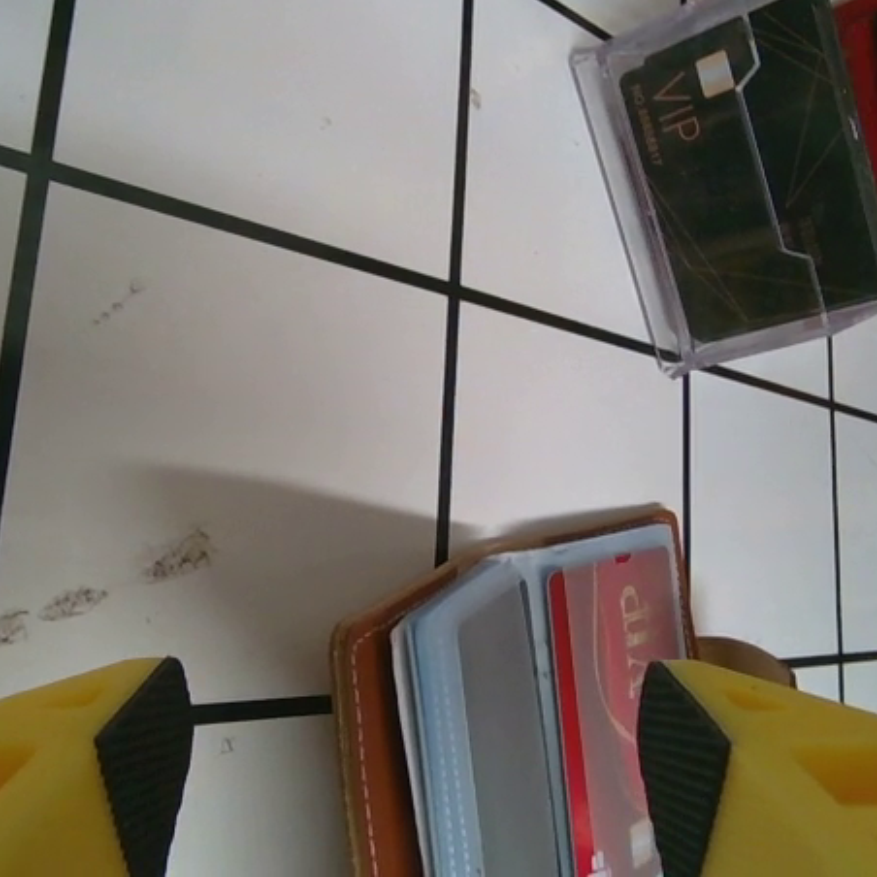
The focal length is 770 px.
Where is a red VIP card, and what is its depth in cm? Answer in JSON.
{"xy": [616, 623], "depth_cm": 20.5}
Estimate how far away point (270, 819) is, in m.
0.155
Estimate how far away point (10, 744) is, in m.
0.070
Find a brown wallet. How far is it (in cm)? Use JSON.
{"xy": [379, 813], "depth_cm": 14.6}
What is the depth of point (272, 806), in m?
0.156
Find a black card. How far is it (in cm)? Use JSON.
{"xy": [753, 160], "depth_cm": 22.1}
